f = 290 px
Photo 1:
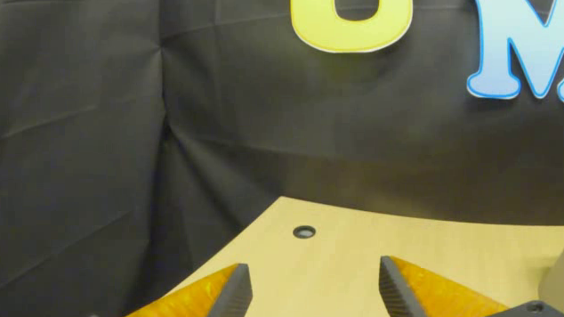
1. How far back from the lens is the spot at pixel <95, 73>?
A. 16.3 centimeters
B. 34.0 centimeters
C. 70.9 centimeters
C. 70.9 centimeters
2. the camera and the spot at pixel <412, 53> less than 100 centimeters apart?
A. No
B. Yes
B. Yes
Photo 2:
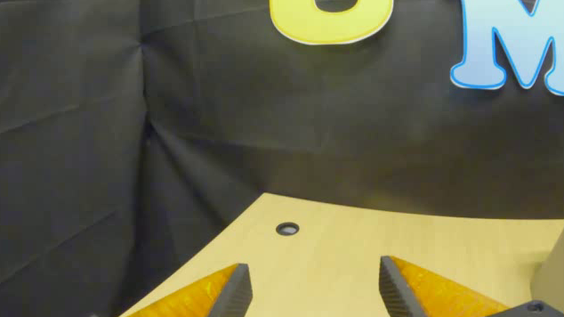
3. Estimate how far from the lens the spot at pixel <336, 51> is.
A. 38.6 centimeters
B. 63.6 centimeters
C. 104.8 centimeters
B. 63.6 centimeters
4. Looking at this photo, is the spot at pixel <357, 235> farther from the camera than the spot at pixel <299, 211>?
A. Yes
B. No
B. No
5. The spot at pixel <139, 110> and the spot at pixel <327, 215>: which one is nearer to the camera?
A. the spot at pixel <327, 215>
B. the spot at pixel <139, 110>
A. the spot at pixel <327, 215>
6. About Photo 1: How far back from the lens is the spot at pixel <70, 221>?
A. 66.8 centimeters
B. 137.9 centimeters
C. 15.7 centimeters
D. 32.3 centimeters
A. 66.8 centimeters
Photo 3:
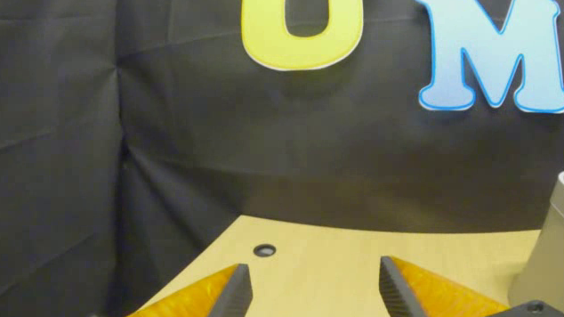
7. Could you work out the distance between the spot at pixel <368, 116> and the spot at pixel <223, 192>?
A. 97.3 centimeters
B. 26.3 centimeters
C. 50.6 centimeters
C. 50.6 centimeters
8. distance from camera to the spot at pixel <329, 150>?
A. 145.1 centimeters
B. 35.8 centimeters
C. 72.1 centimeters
C. 72.1 centimeters
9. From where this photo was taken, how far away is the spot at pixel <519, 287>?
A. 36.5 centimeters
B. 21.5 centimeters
A. 36.5 centimeters
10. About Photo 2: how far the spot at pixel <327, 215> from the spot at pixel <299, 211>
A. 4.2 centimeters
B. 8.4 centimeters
B. 8.4 centimeters
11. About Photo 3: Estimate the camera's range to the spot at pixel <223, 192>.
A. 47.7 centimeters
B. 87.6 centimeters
B. 87.6 centimeters
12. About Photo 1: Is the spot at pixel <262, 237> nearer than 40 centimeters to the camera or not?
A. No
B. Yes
A. No
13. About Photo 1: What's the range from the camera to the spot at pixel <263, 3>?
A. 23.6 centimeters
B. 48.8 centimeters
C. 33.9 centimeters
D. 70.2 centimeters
D. 70.2 centimeters
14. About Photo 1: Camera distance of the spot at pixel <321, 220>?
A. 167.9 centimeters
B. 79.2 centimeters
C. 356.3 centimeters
B. 79.2 centimeters
